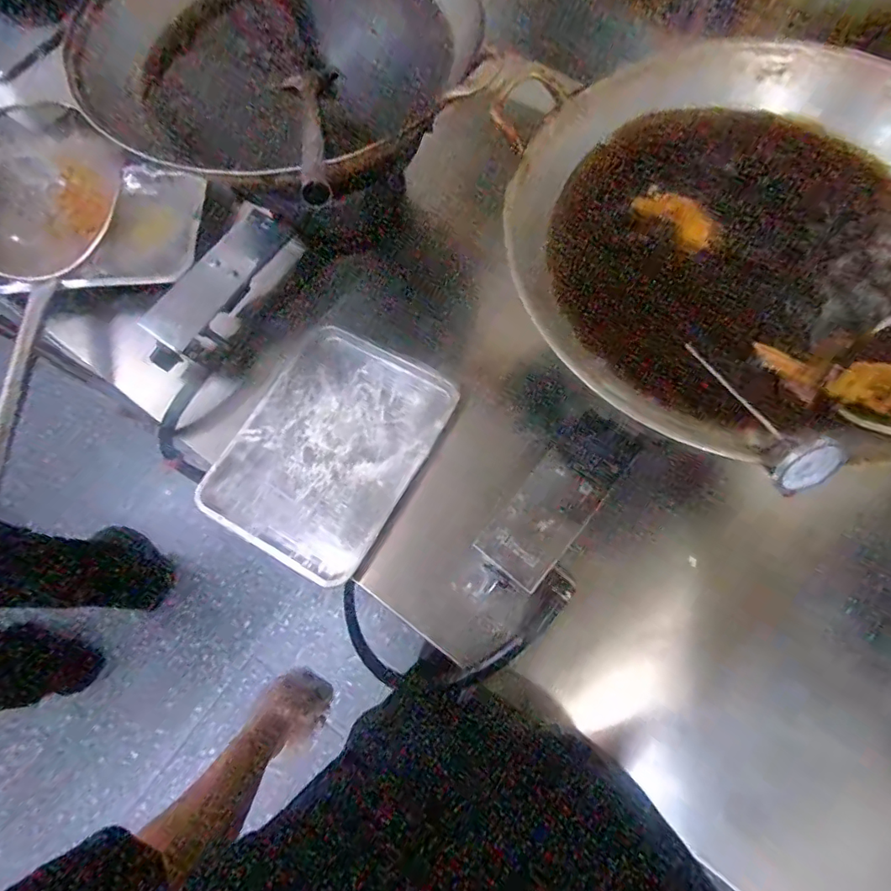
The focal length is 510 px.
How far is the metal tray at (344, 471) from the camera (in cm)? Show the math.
Edge pixels: (389, 351), (264, 552)
Real size ≈ 32.3 cm
Size in pixels = sqrt((389 - 264)^2 + (552 - 351)^2) = 237 px
Distance from the camera = focal length * real size / size in pixels = 510 * 32.3 / 237 = 69.5 cm
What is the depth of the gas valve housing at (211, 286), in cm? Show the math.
Edge pixels: (283, 222), (155, 365)
Real size ≈ 28.8 cm
Size in pixels = sqrt((283 - 155)^2 + (365 - 222)^2) = 192 px
Distance from the camera = focal length * real size / size in pixels = 510 * 28.8 / 192 = 76.5 cm
